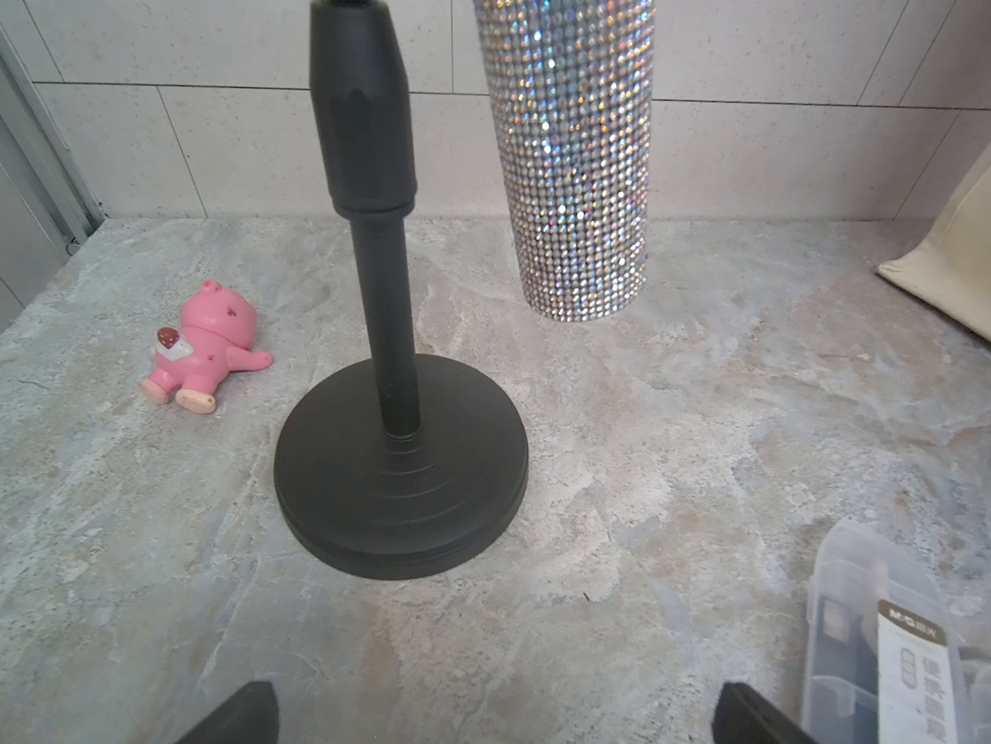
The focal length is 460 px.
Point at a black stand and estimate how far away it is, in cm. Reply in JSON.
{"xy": [400, 478], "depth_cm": 19.2}
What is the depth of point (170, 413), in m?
0.22
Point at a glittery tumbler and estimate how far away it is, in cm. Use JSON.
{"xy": [569, 53], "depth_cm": 9.7}
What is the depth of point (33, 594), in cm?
16.7
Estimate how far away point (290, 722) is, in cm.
14.7
